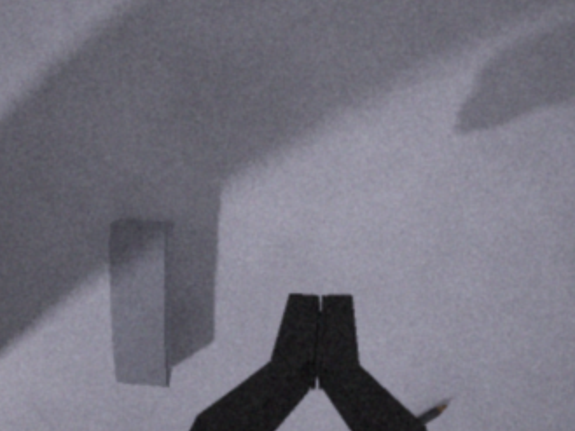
What's the z-distance of the block near column 140, row 301 from the camera?
~18.8 cm

Between the block near column 140, row 301 and pixel column 105, row 192, what's the distance?
~5.9 cm

How far from the camera would you say pixel column 105, row 192 is?
~20.1 cm

